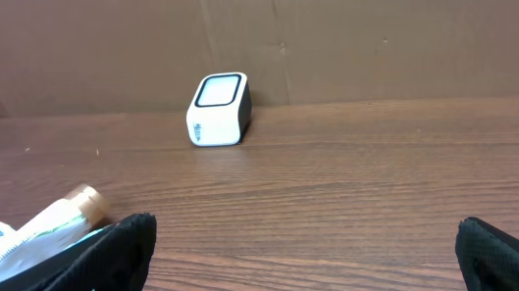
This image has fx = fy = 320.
Question: What's the distance to the gold cap at (x=85, y=198) from the camera position, in cm?
Answer: 35.2 cm

Question: Estimate the physical length of the gold cap at (x=85, y=198) from the picture. (Unit: cm)
Answer: 4.4 cm

